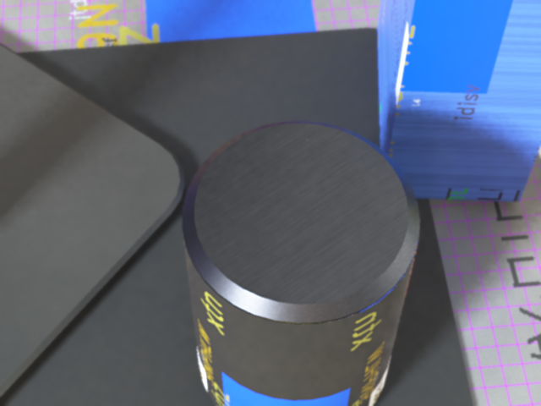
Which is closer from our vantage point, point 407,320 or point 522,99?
point 522,99

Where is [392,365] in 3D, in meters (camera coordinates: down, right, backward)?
(0.064, 0.048, -0.413)

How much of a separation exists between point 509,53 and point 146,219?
0.163 m

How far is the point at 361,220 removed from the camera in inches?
12.61

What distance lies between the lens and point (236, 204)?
0.323 meters

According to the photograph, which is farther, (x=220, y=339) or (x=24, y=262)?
(x=24, y=262)

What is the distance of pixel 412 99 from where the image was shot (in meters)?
0.398

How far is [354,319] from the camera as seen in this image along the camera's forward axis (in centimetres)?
31.1

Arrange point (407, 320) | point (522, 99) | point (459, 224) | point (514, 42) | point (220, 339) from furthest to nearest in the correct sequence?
point (459, 224)
point (407, 320)
point (522, 99)
point (514, 42)
point (220, 339)

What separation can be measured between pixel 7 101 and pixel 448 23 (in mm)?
211

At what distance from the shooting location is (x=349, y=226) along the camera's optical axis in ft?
1.047

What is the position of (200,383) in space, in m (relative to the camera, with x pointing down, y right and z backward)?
(0.070, -0.027, -0.409)

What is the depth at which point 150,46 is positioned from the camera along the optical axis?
50.3 cm

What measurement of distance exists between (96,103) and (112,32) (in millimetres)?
54

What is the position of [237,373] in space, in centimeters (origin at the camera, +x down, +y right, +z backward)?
(5.7, -1.1, -35.1)

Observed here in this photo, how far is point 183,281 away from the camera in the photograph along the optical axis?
0.434m

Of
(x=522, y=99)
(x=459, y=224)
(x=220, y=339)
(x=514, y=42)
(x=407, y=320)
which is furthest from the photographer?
(x=459, y=224)

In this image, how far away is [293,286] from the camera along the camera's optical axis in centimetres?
30.8

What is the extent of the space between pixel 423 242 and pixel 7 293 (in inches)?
6.82

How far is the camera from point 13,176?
0.450 m

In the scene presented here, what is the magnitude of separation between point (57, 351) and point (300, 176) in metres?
0.145

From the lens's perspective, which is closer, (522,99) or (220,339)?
(220,339)
